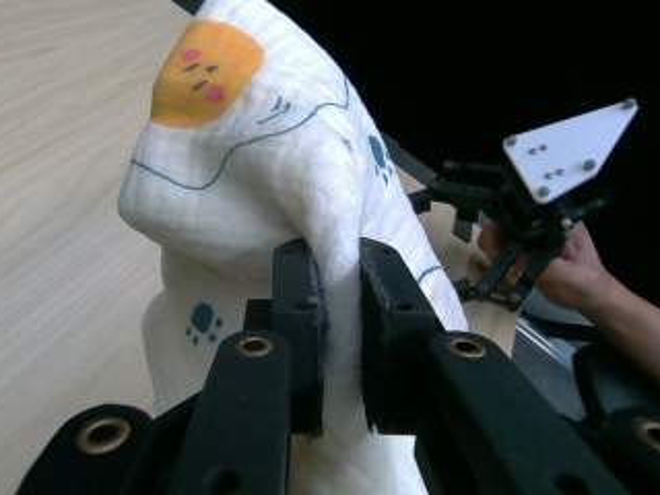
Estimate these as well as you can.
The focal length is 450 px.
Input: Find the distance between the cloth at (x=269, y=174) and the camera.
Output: About 0.106 m
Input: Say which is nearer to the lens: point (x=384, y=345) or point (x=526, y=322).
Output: Point (x=384, y=345)
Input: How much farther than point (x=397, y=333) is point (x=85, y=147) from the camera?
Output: About 0.245 m
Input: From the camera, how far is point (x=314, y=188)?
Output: About 0.098 m
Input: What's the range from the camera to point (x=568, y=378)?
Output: About 1.346 m
